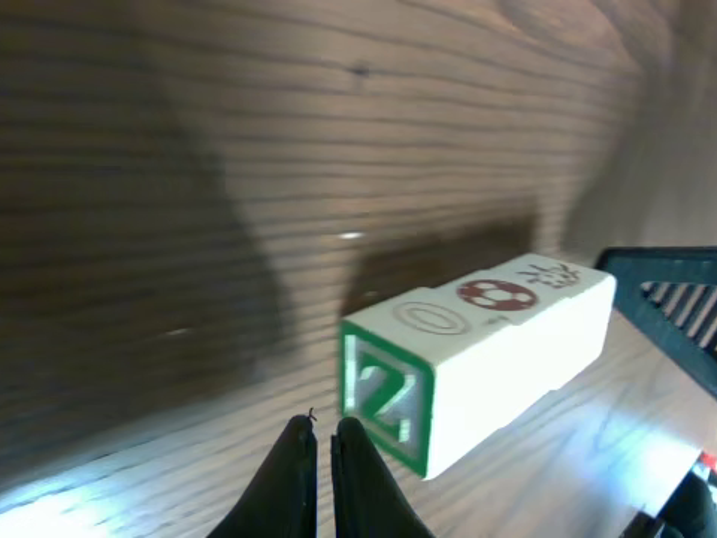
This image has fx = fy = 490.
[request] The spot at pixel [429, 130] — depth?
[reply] Close to 12cm.
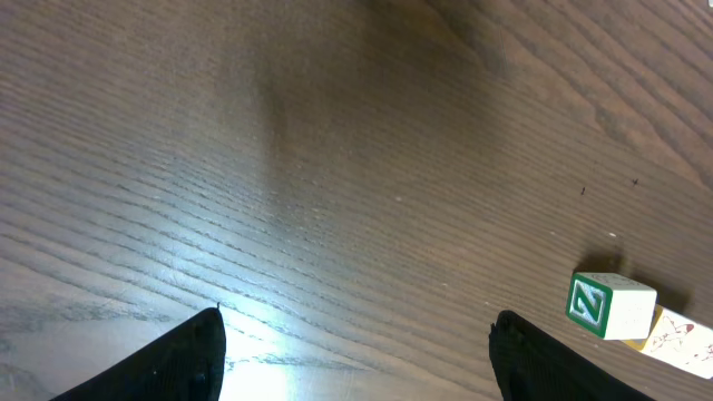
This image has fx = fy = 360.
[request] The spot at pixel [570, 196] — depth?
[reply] Close to 22cm.
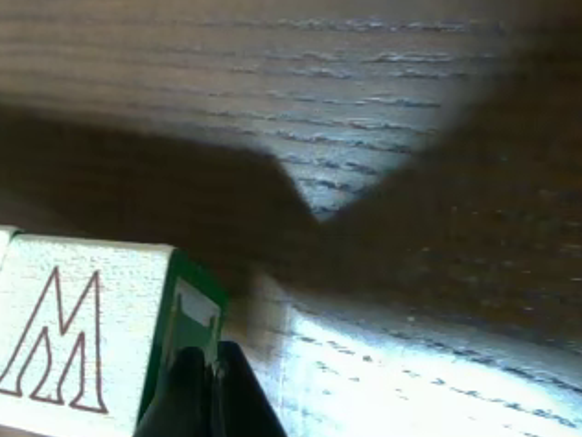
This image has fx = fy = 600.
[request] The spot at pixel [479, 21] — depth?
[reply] Close to 8cm.
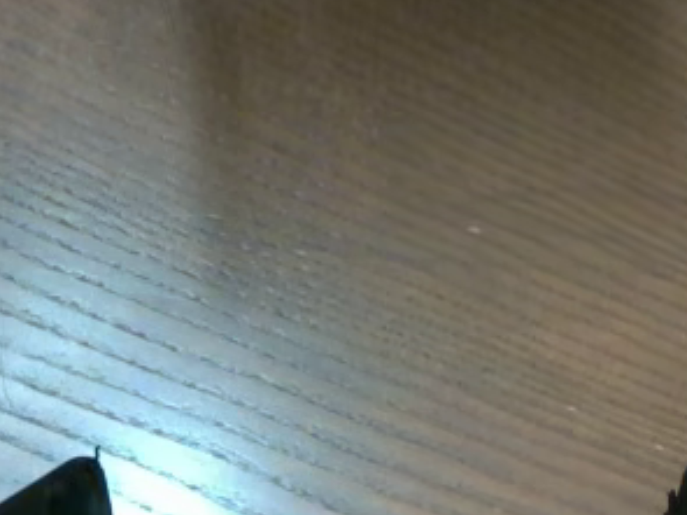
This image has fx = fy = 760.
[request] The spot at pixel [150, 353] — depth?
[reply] Close to 19cm.
